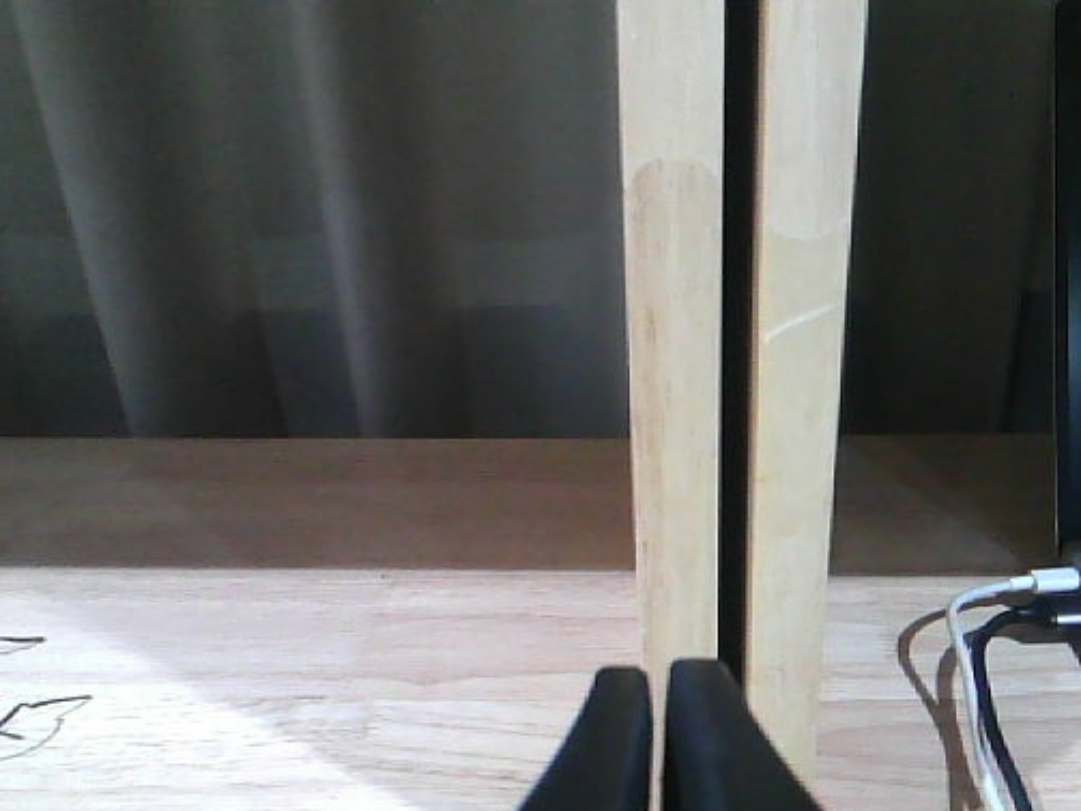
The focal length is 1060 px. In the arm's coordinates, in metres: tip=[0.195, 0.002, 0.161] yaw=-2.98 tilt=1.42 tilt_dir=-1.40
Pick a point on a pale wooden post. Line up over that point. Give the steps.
Pale wooden post: at (798, 325)
Where the gripper would land: below the picture
Offset right in the picture ≈ 0.028 m
Offset up in the picture ≈ 0.104 m
Picture right, in the arm's axes = (cos(yaw), sin(yaw)) = (cos(-2.98), sin(-2.98)) = (-0.987, -0.161)
Picture up, in the arm's axes = (-sin(yaw), cos(yaw)) = (0.161, -0.987)
Move = offset right × picture right + offset up × picture up = 0.028 × (-0.987, -0.161) + 0.104 × (0.161, -0.987) = (-0.011, -0.107) m
Goal = tip + move = (0.195, 0.002) + (-0.011, -0.107) = (0.184, -0.105) m
Length of the move = √((-0.011)² + (-0.107)²) = 0.108 m
Lined up to begin with (within 0.02 m)? 0.108 ≥ 0.02, so no
